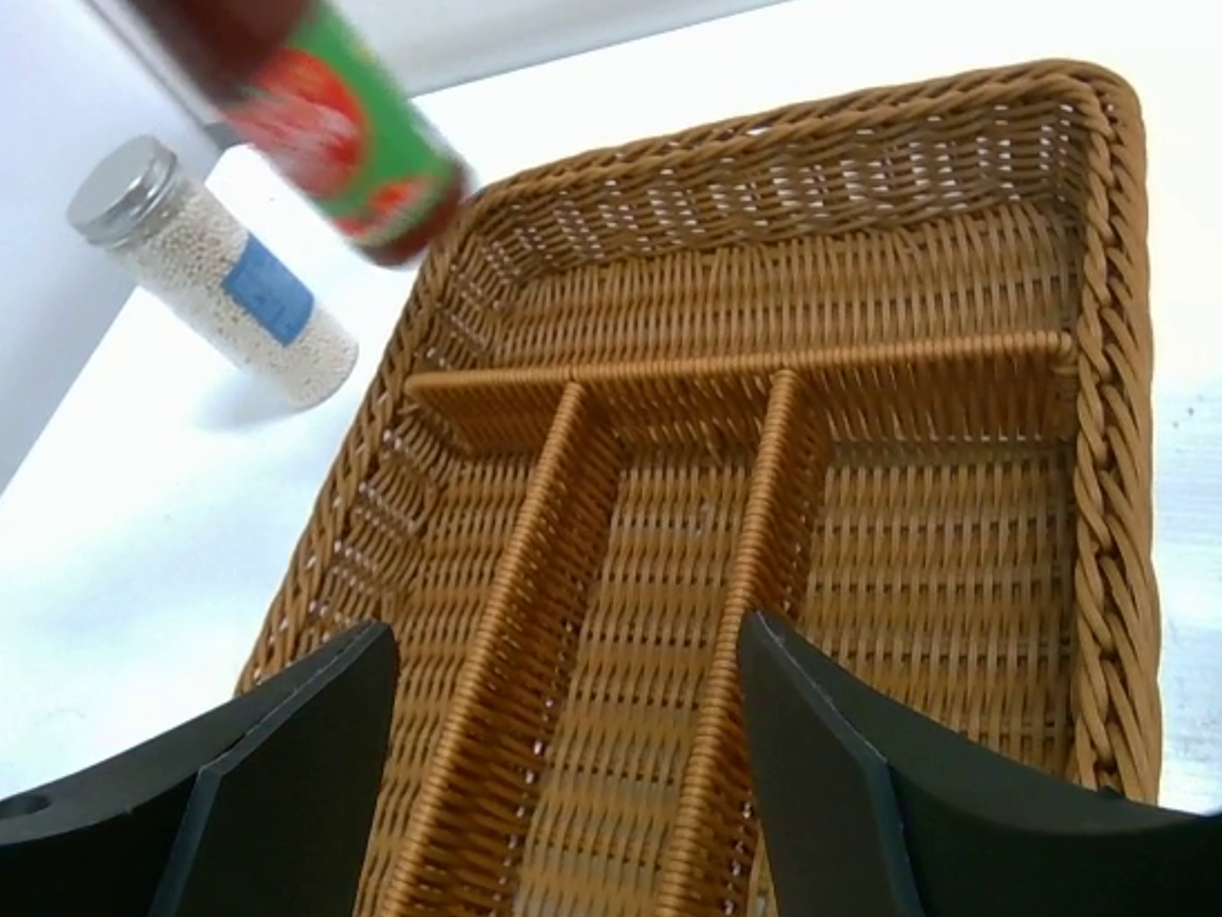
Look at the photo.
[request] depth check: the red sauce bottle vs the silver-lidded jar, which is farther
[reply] the silver-lidded jar
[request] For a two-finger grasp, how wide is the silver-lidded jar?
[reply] 57 millimeters
